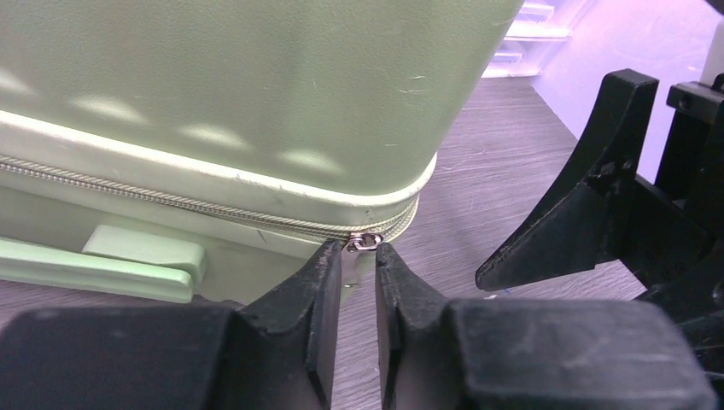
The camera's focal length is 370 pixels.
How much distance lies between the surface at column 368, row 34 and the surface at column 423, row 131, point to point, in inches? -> Close to 1.4 inches.
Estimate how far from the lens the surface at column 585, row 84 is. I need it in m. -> That's 0.509 metres.
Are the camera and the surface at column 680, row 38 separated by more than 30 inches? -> no
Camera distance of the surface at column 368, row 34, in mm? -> 86 millimetres, roughly.
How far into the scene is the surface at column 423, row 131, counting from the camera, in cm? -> 11.1 centimetres from the camera.
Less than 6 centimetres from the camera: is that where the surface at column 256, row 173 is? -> no
